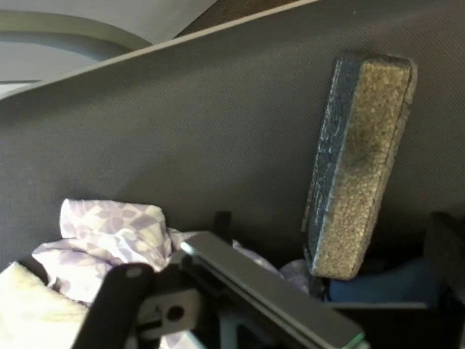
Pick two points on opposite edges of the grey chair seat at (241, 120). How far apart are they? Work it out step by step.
Actual size ≈ 14.9 cm
Edge pixels: (236, 24), (248, 245)
Size in the image = √((248 - 236)² + (245 - 24)²) = 221 px
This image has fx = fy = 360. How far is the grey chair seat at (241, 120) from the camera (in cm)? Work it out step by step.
Distance = focal length × actual size / size in the image = 360 × 14.9 / 221 = 24.3 cm
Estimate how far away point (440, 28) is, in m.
0.213
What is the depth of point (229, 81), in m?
0.227
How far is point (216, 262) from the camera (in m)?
0.109
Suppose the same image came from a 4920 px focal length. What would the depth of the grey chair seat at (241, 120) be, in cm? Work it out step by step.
Distance = focal length × actual size / size in the image = 4920 × 14.9 / 221 = 331.7 cm
